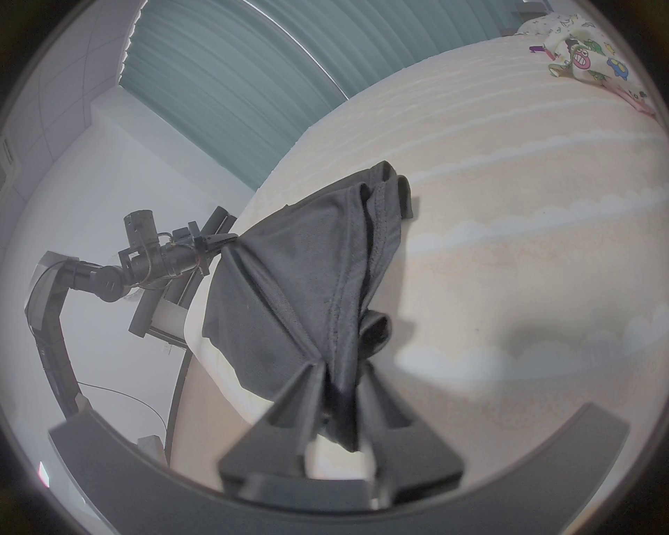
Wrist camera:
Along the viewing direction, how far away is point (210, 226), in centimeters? 178.2 centimeters
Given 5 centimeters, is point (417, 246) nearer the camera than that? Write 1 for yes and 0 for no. 0
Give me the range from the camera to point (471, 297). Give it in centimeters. 7.7 centimeters
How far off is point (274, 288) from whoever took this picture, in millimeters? 188 millimeters
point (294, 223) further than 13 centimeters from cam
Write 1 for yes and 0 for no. 1
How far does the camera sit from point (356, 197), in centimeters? 16.0 centimeters
